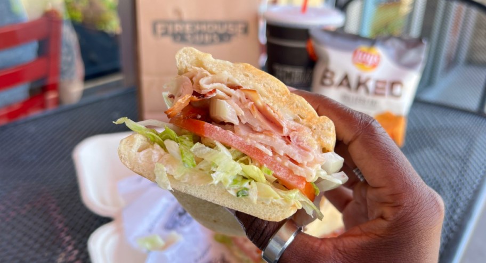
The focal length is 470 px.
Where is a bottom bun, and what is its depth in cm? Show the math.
Position in the image: (201, 195)
Edge pixels: (118, 151), (280, 220)
Size in the image = sqrt((280 - 118)**2 + (220 - 151)**2) = 176 px
Real size ~ 9.1 cm
Distance from the camera = focal length * real size / size in the image = 470 * 9.1 / 176 = 24.3 cm
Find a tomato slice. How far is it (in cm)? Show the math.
Position in the image: (248, 151)
Edge pixels: (171, 118), (314, 191)
Size in the image = sqrt((314 - 171)**2 + (191 - 118)**2) = 161 px
Real size ~ 8.6 cm
Distance from the camera = focal length * real size / size in the image = 470 * 8.6 / 161 = 25.1 cm
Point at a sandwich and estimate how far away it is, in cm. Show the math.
Position in the image: (234, 145)
Edge pixels: (116, 121), (346, 177)
Size in the image = sqrt((346 - 116)**2 + (177 - 121)**2) = 237 px
Real size ~ 12.9 cm
Distance from the camera = focal length * real size / size in the image = 470 * 12.9 / 237 = 25.6 cm
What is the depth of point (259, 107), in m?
0.259
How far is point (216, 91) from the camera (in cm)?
25.3
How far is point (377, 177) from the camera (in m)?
0.264
